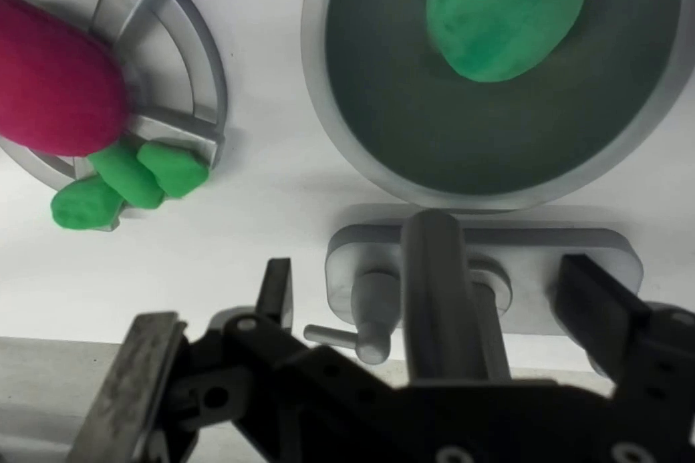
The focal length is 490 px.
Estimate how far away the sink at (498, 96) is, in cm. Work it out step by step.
True size ~ 15.2 cm
Opposite edges: (309, 96), (679, 96)
Size in pixels = 679 - 309 = 370 px
Depth = focal length * true size / size in pixels = 490 * 15.2 / 370 = 20.1 cm
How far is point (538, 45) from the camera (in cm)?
19.4
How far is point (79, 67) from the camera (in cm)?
19.7
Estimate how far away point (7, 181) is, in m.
0.28
